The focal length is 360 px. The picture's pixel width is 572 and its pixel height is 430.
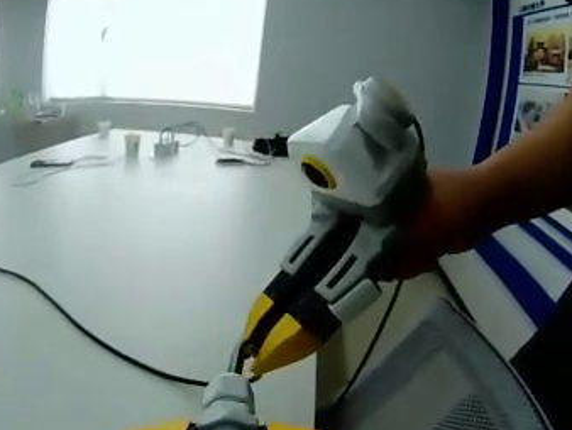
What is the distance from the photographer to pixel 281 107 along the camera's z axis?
7.526 feet

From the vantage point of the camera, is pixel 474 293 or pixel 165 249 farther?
pixel 474 293

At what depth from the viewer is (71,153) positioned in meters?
1.304

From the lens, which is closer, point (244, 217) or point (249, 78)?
point (244, 217)

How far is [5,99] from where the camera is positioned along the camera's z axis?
2402mm

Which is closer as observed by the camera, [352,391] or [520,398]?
[520,398]

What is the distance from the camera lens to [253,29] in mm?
2206

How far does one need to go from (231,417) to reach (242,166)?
1.305m

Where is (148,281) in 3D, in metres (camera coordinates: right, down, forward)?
(-0.214, 0.102, 0.522)

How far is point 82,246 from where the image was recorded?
23.13 inches

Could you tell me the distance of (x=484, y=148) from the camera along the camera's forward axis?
193.4 centimetres

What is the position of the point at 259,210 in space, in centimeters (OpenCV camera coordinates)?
(-6.7, -1.1, 91.9)

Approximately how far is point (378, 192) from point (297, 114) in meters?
2.179

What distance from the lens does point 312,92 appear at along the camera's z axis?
2.234 meters

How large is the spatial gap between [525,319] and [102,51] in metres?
3.246

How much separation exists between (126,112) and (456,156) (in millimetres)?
2359

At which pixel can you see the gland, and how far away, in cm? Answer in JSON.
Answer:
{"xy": [227, 408], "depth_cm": 10.6}

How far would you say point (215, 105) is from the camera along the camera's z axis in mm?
2374
